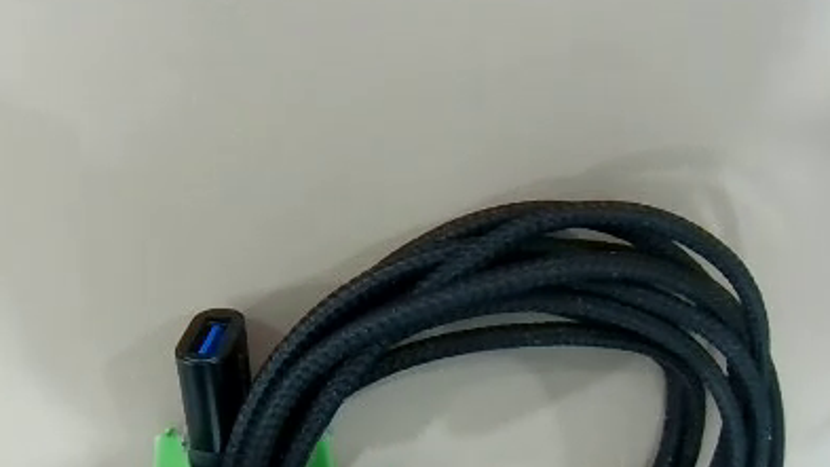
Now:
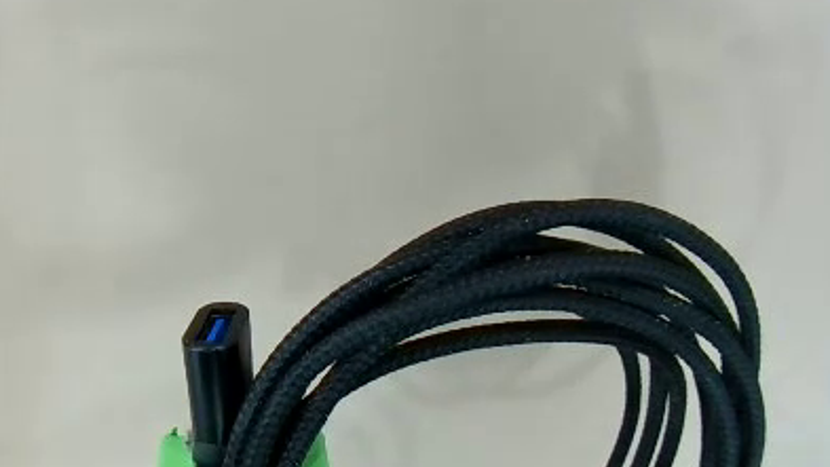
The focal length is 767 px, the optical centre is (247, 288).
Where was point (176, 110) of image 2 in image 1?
[74, 261]
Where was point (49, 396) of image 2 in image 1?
out of view
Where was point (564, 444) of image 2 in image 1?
out of view
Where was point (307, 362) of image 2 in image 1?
on the gripper
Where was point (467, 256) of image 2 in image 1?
on the gripper
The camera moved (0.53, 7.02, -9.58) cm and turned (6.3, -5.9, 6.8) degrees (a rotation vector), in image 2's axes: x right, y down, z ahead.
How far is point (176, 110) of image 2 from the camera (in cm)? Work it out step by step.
Match in image 1: (74, 261)
Lens distortion: small
Corrected for the turn = (74, 261) rotated by (-6.3, 5.9, -6.8) degrees = (158, 361)
Shift in y = 361 − 110 = 251 px
Pixels from centre = 361 − 288 = 73 px
Depth = (focal length × move down − pixels from centre × move ahead) ÷ shift = (767 × 7.02 − 73 × (-9.58)) ÷ 251 = (5384.34 − (-699.34)) ÷ 251 = 6083.68 ÷ 251 = 24.2 cm
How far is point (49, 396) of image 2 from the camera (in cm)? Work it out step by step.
Match in image 1: out of view, so can't triangulate
Depth ≈ 26.8 cm
